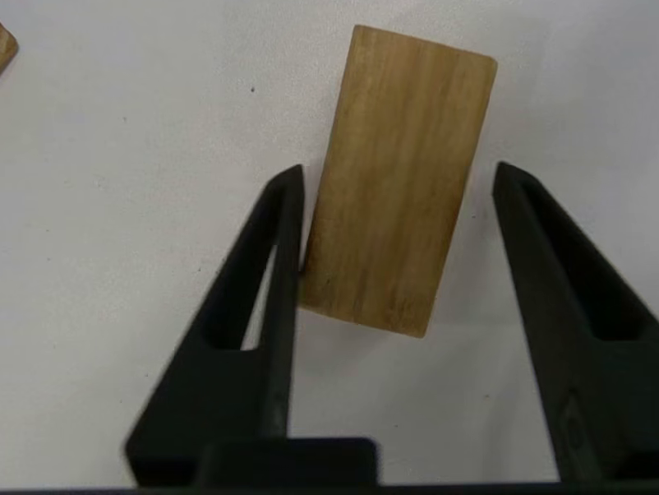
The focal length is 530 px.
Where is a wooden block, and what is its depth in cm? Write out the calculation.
Position in the image: (418, 82)
Endpoints: (357, 321), (427, 41)
Size in the image = √((427 − 357)² + (321 − 41)²) = 289 px
Actual size ≈ 5.8 cm
Depth = focal length × actual size / size in the image = 530 × 5.8 / 289 = 10.6 cm
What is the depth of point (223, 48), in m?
0.132
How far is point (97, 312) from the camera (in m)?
0.146
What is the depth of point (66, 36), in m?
0.134
